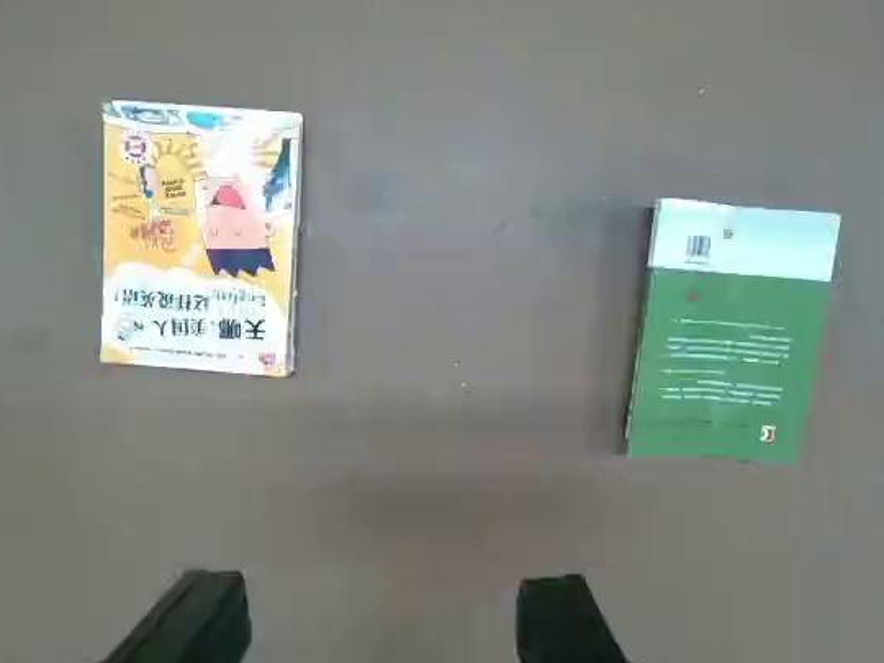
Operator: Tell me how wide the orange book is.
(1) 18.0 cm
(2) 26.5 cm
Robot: 1
